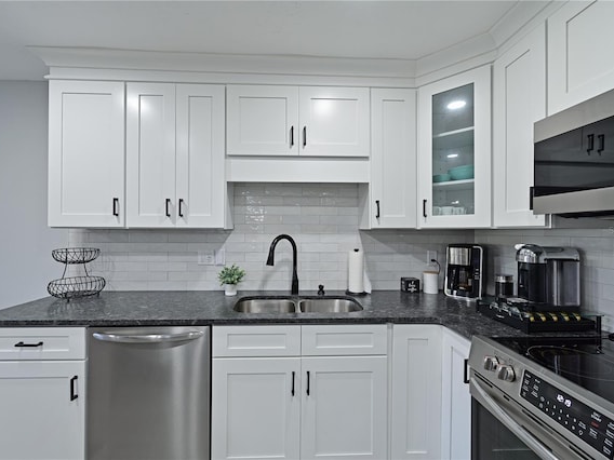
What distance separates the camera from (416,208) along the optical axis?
7.57 ft

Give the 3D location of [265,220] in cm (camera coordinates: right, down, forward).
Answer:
(-30, -7, 254)

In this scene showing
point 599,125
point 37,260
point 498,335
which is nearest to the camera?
point 599,125

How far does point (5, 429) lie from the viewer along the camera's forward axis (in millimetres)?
1702

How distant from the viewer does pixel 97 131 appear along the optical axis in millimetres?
2148

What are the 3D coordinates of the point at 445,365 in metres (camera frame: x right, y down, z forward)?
(0.70, 0.68, 1.80)

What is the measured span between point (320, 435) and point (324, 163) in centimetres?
155

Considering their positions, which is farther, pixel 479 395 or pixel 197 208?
pixel 197 208

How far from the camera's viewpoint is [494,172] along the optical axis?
75.8 inches

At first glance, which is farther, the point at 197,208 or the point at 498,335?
the point at 197,208

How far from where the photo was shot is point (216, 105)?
7.22ft

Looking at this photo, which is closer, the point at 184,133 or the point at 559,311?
the point at 559,311

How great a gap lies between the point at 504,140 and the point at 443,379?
4.15 feet

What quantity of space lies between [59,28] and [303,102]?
54.2 inches

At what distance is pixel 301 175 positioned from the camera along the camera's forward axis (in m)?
2.26

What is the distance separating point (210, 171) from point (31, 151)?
1.46 metres

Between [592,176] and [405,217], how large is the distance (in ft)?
3.76

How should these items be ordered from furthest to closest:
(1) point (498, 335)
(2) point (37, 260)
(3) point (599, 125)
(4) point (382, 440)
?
(2) point (37, 260), (4) point (382, 440), (1) point (498, 335), (3) point (599, 125)

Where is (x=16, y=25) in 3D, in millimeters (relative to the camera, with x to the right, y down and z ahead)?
(-1544, -1089, 1861)

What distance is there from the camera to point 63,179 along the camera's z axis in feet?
6.99

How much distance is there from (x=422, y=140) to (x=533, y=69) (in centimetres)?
73

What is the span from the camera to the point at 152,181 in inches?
85.8

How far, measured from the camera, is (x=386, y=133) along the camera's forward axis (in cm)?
228
